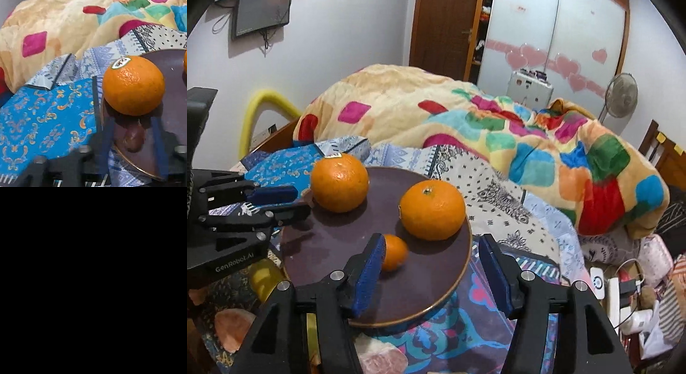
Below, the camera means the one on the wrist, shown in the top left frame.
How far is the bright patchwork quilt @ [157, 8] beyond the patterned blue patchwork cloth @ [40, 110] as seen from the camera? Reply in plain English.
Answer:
Just about 0.197 metres.
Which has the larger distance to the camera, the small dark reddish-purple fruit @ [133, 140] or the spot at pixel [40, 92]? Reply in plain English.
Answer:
The more distant is the spot at pixel [40, 92].
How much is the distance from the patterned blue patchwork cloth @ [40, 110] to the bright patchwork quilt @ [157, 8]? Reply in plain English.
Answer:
Just about 0.464 metres.
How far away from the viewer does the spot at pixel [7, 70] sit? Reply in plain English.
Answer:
The spot at pixel [7, 70] sits about 0.471 metres away.
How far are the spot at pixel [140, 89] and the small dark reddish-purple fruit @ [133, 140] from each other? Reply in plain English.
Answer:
Best guess: 0.049 metres.
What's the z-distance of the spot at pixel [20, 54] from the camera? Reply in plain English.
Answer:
Looks like 0.434 metres.
